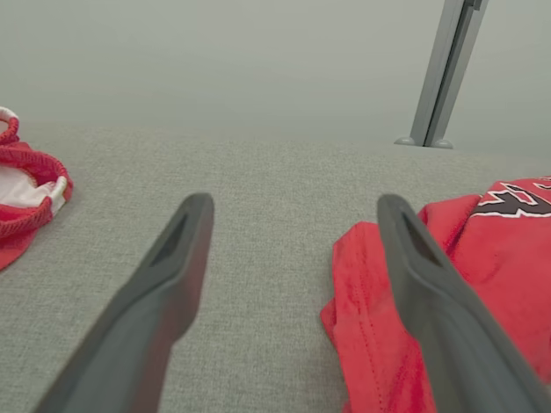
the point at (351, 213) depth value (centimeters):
33.1
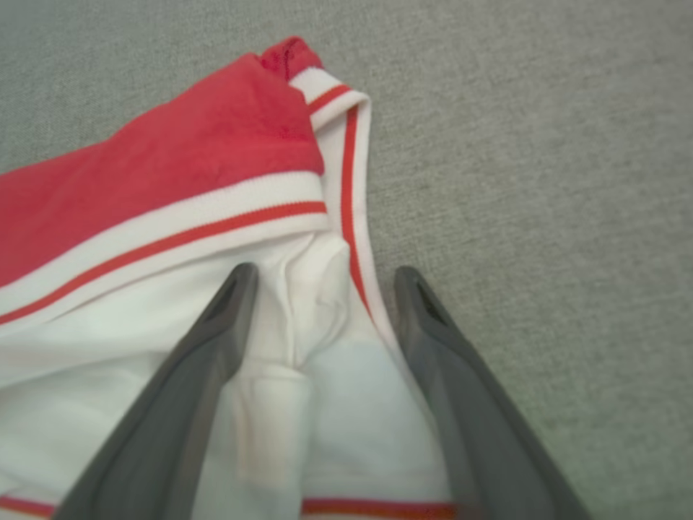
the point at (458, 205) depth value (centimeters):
10.2
